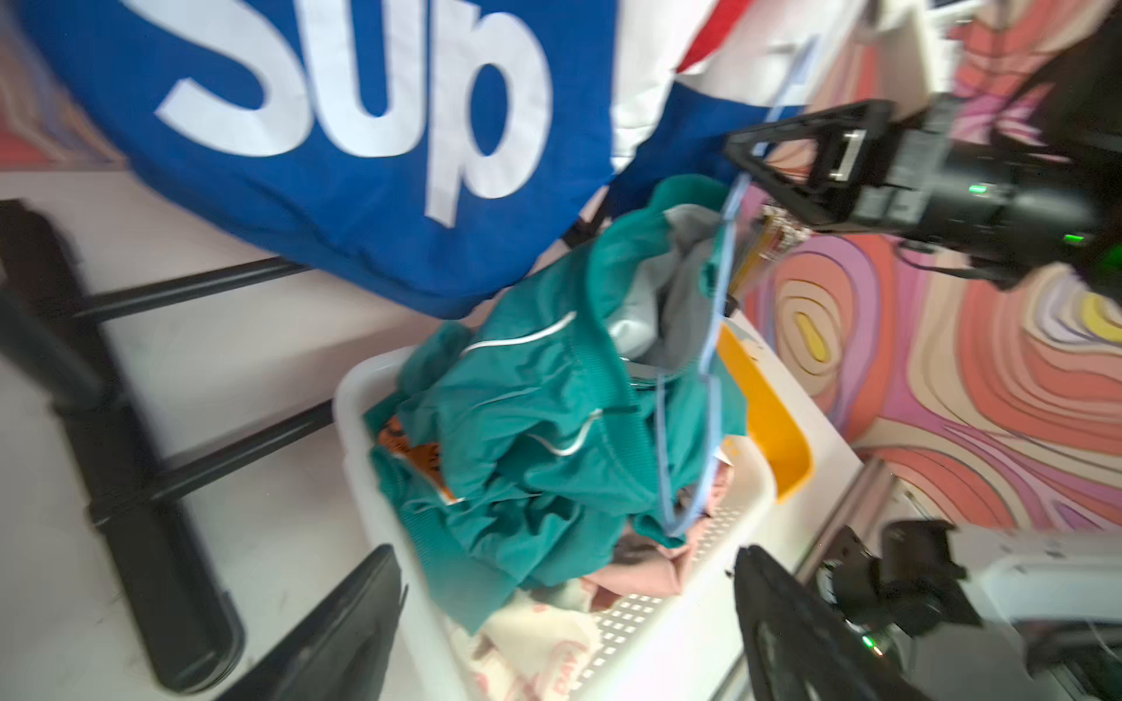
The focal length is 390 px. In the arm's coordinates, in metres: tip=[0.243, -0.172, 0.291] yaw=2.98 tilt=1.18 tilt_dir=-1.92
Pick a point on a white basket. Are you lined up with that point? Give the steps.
White basket: at (652, 629)
Going straight down, the gripper lands at: (435, 628)
Error right in the image ≈ 0.146 m
Error up in the image ≈ 0.004 m
Image right, in the arm's axes = (cos(yaw), sin(yaw)) = (cos(2.98), sin(2.98)) = (-0.987, 0.161)
Image up, in the arm's axes = (-sin(yaw), cos(yaw)) = (-0.161, -0.987)
Move = error right × image right + error up × image up = 0.146 × (-0.987, 0.161) + 0.004 × (-0.161, -0.987) = (-0.145, 0.020) m
Target = tip + move = (0.243, -0.172) + (-0.145, 0.020) = (0.098, -0.152) m
Distance to move = √((-0.145)² + 0.020²) = 0.146 m
Lined up (within 0.02 m)? 0.146 ≥ 0.02, so no
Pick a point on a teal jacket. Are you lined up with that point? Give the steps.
Teal jacket: at (535, 410)
Going straight down, the gripper lands at: (435, 628)
Error right in the image ≈ 0.023 m
Error up in the image ≈ 0.091 m
Image right, in the arm's axes = (cos(yaw), sin(yaw)) = (cos(2.98), sin(2.98)) = (-0.987, 0.161)
Image up, in the arm's axes = (-sin(yaw), cos(yaw)) = (-0.161, -0.987)
Move = error right × image right + error up × image up = 0.023 × (-0.987, 0.161) + 0.091 × (-0.161, -0.987) = (-0.037, -0.086) m
Target = tip + move = (0.243, -0.172) + (-0.037, -0.086) = (0.206, -0.258) m
Distance to move = √((-0.037)² + (-0.086)²) = 0.094 m
Lined up (within 0.02 m)? 0.094 ≥ 0.02, so no
